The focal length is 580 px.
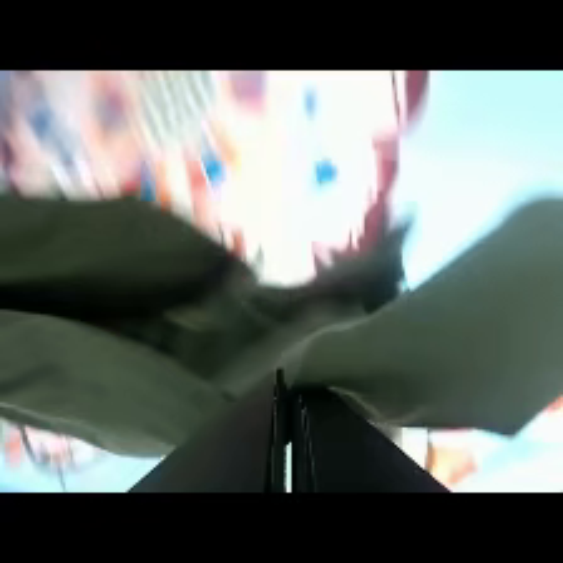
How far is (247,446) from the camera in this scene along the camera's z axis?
0.12 metres

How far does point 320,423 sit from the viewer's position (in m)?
0.14

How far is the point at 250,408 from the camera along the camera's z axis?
143 millimetres

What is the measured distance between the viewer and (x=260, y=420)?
5.36 inches

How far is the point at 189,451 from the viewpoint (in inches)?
4.69

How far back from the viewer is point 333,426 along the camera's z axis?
132 mm

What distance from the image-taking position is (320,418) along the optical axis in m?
0.14

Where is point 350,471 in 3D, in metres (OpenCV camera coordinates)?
(0.020, 0.030, 0.109)

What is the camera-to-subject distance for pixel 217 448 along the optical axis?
119 mm

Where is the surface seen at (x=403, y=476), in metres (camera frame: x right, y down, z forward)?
(0.029, 0.030, 0.106)

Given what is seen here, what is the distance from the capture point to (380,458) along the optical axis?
0.11 m
